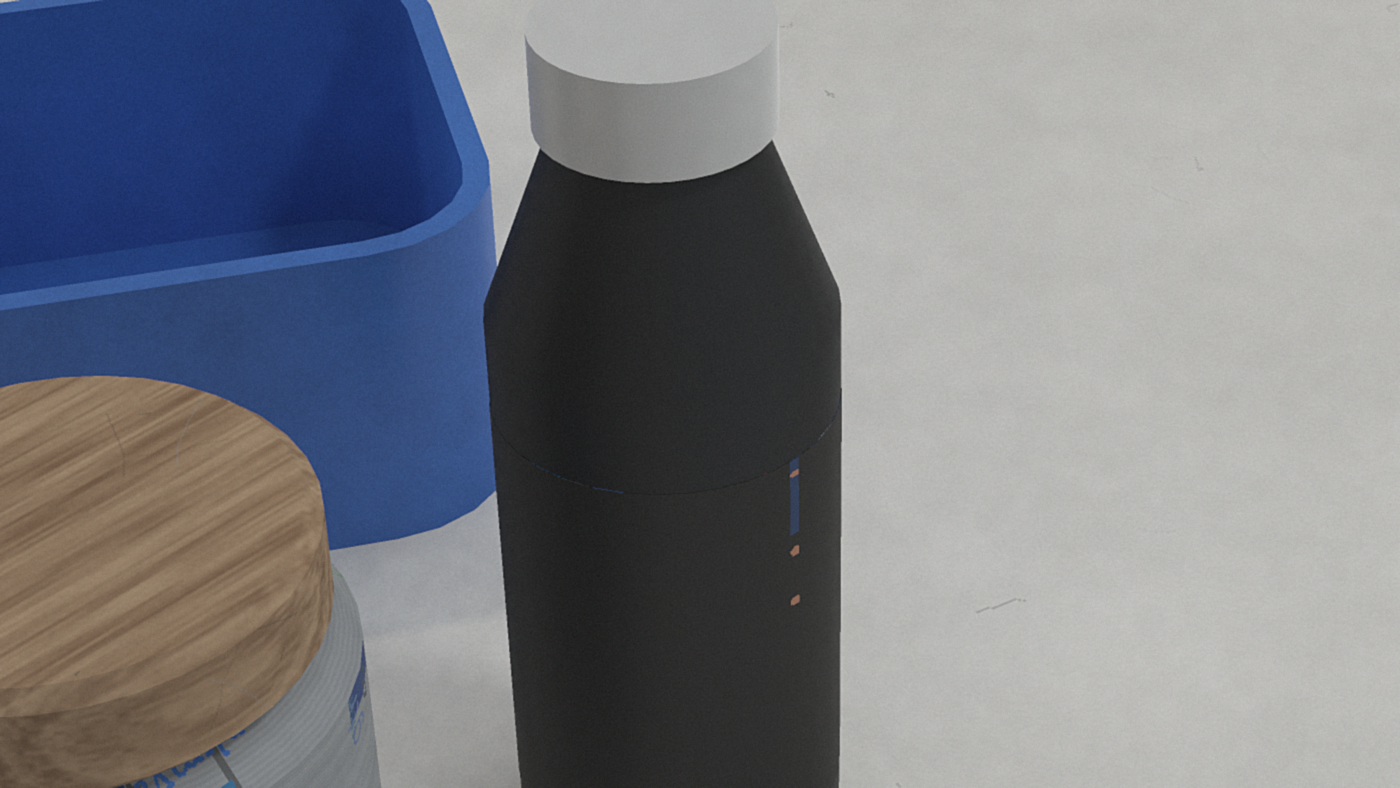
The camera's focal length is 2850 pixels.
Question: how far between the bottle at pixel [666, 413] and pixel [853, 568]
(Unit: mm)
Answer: Approx. 124mm

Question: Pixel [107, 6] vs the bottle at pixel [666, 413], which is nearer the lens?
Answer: The bottle at pixel [666, 413]

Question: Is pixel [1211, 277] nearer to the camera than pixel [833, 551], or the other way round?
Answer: Pixel [833, 551]

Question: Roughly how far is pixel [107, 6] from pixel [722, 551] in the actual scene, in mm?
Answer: Approx. 210mm

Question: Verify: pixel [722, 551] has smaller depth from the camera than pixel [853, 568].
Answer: Yes

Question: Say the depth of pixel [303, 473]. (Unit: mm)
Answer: Approx. 312mm

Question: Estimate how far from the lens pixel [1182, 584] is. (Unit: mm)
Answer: Approx. 453mm

